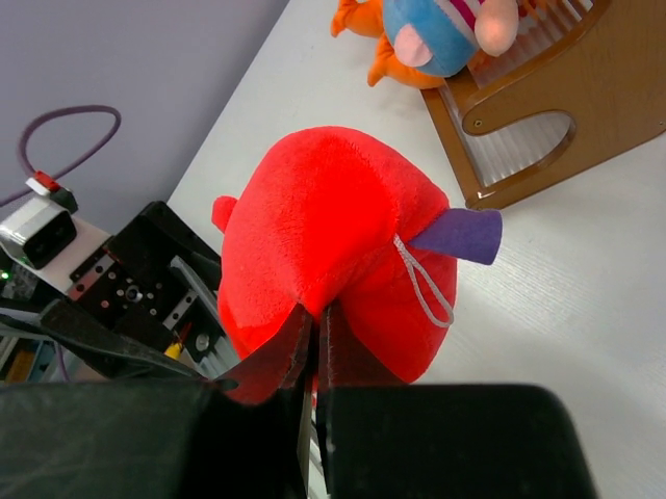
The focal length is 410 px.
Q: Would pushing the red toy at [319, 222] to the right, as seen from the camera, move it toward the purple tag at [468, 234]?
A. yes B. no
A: A
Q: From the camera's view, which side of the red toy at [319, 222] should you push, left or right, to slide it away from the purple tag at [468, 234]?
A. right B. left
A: A
